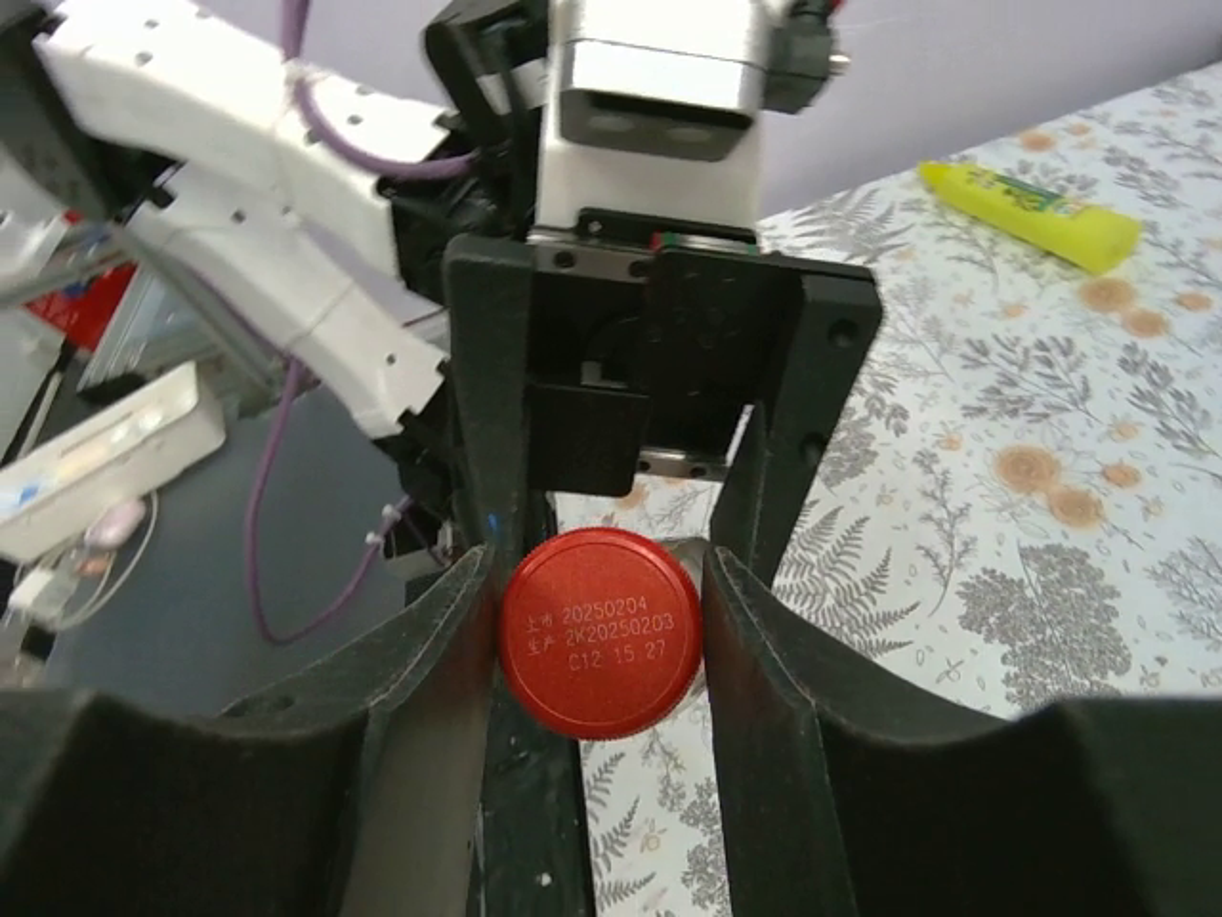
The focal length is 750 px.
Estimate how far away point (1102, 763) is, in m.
0.032
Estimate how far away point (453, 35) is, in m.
0.234
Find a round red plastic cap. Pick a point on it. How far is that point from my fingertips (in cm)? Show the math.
Where the fingertips would meet: at (604, 563), depth ≈ 14.9 cm
Round red plastic cap: at (600, 610), depth ≈ 13.8 cm
Ahead = object depth - fingertip depth = 13.8 - 14.9 = -1.1 cm
Right of the fingertips ≈ -0.1 cm
Down from the fingertips ≈ 0.7 cm
Distance = √(ahead² + right² + down²) = √((-1.1)² + (-0.1)² + 0.7²) = 1.3 cm
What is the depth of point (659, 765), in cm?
46.0
